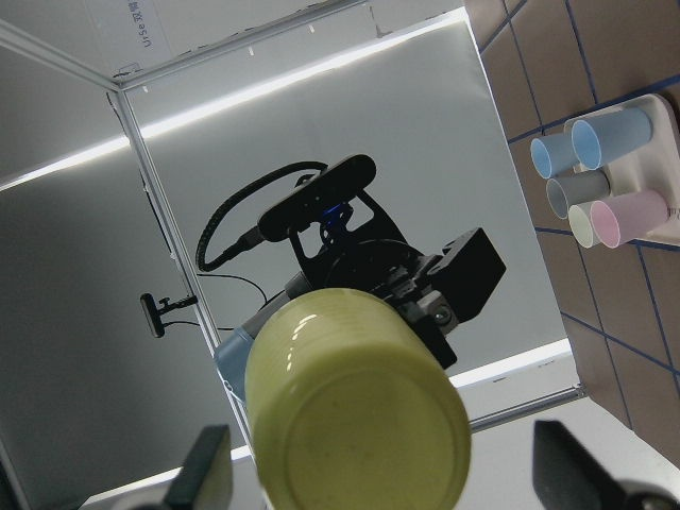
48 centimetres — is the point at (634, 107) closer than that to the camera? nope
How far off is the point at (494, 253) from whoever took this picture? roughly 26.5 centimetres
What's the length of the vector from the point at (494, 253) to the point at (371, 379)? roughly 13.6 centimetres
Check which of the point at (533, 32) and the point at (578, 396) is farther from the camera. the point at (578, 396)
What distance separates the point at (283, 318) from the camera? roughly 20.5 centimetres
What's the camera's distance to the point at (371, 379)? roughly 15.8 centimetres
